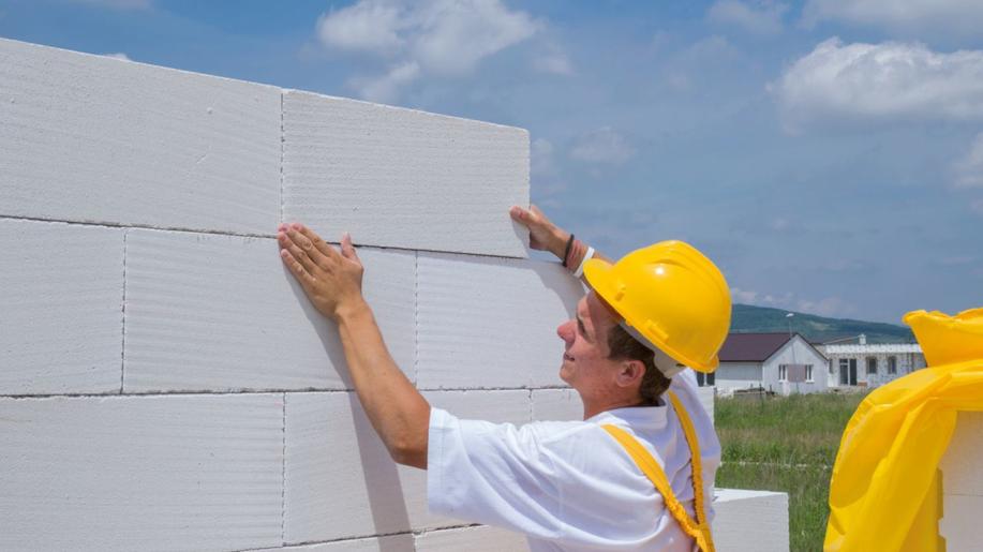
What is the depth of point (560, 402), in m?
3.807
